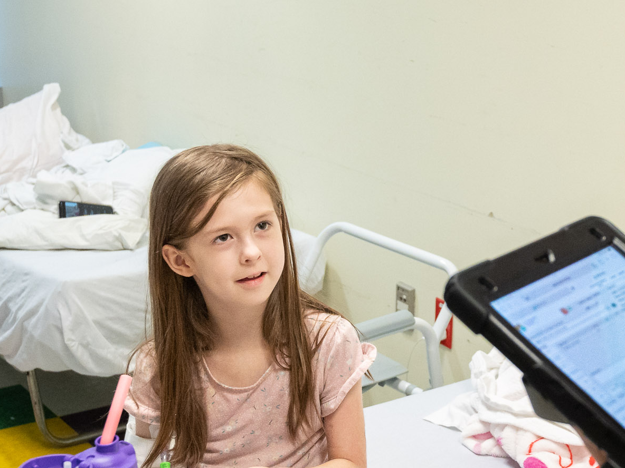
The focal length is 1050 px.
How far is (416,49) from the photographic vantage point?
2.92 metres

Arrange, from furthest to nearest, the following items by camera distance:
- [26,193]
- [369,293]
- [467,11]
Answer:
1. [26,193]
2. [369,293]
3. [467,11]

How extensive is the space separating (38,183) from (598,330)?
3.20 meters

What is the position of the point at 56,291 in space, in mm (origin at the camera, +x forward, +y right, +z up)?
(3100, -696, -159)

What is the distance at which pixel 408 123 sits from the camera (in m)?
2.98

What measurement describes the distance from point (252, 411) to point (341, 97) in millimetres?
1741

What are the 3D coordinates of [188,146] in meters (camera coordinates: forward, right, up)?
(4.11, -0.45, 0.33)

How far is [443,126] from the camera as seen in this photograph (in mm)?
2863

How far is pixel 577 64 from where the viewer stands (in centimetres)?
244

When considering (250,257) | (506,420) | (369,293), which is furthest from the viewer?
(369,293)

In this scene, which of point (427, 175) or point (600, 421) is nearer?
point (600, 421)

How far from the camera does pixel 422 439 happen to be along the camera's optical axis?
84.5 inches

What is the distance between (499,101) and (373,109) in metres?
0.54

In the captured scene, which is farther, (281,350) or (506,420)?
(506,420)

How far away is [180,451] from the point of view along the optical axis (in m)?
1.61

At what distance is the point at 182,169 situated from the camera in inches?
65.0

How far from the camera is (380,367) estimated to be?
2.75 meters

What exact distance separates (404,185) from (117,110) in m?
1.86

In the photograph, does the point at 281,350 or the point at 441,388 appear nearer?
the point at 281,350

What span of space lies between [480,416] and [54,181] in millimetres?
2115

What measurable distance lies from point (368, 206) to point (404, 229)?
0.18 meters

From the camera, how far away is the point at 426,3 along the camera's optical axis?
285 centimetres

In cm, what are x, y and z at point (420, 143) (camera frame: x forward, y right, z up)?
(295, 31, 26)
